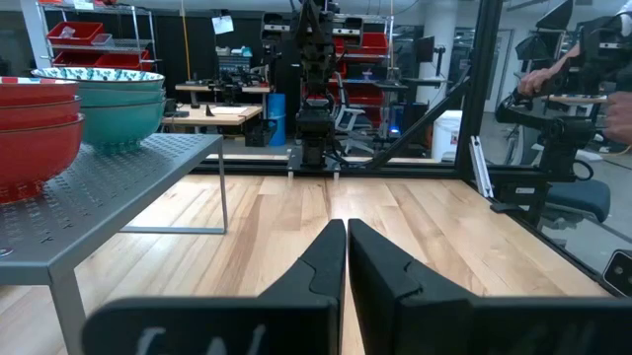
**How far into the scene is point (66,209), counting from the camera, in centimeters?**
Approx. 21.0cm.

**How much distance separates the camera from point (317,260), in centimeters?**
Approx. 7.4cm.

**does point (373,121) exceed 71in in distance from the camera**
Yes.

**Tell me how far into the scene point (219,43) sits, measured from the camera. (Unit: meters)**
Approx. 4.522m.

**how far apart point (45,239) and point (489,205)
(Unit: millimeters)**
Approx. 672mm.

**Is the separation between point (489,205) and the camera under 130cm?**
Yes.

